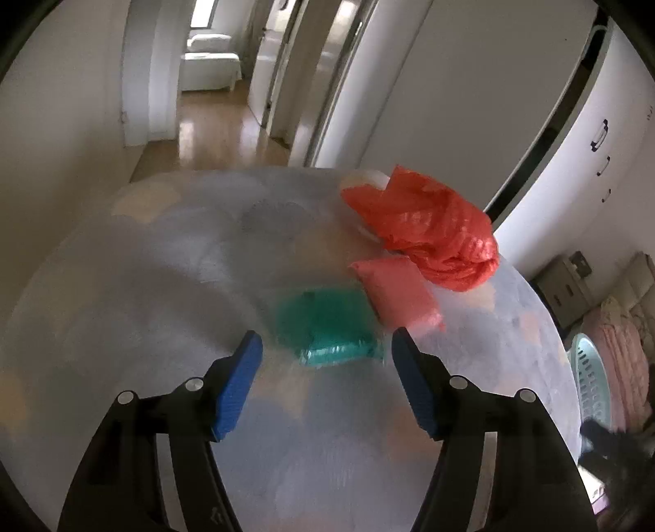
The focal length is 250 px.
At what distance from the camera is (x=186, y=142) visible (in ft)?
5.133

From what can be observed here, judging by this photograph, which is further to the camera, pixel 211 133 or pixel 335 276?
pixel 211 133

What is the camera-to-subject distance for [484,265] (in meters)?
0.151

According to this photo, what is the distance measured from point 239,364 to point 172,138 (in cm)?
217.1

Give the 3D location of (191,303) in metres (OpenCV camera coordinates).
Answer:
(-0.068, 0.019, 0.112)

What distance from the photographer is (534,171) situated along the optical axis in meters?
0.368

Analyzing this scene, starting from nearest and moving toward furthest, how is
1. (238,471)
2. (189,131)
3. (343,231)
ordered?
(238,471) < (343,231) < (189,131)

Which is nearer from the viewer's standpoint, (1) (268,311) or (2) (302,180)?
(1) (268,311)

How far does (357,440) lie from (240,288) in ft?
0.316

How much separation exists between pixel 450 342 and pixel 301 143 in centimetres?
98.2

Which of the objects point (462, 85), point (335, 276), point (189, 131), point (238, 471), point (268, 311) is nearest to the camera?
point (238, 471)

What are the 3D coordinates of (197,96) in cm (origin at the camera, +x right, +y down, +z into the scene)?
(-157.6, -206.0, 224.2)

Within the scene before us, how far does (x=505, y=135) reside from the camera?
0.400 meters

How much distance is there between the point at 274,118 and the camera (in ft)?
5.646

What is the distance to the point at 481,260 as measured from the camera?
5.77 inches

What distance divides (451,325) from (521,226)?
652 millimetres

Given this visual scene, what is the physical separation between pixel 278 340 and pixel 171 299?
0.059m

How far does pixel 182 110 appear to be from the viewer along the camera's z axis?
75.71 inches

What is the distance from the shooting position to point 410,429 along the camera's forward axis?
0.346 feet

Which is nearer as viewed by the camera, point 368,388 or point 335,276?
point 368,388

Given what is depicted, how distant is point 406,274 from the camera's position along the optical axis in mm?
150

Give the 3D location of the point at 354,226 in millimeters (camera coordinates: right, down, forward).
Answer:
(21, -30, 190)

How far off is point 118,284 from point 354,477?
152mm
